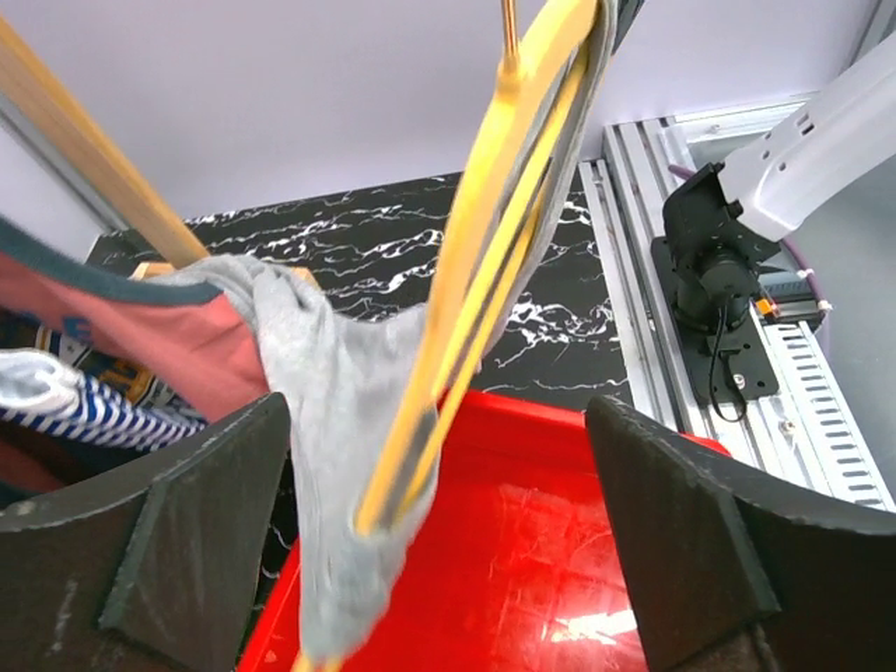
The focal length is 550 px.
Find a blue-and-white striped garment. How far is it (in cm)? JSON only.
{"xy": [48, 398], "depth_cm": 25.8}
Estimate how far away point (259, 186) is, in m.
0.775
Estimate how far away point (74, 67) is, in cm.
63.1
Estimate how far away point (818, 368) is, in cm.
48.2
